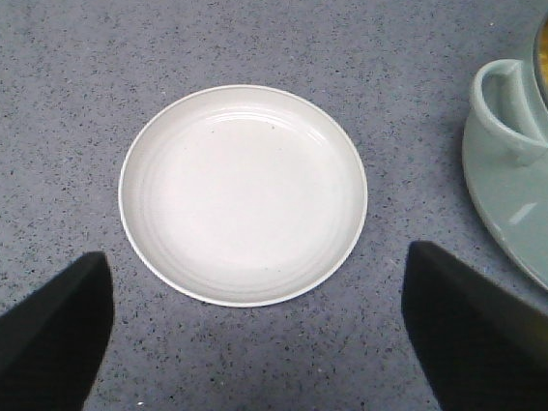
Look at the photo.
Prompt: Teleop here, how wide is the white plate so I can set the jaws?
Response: 194mm.

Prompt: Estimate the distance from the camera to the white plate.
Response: 397mm.

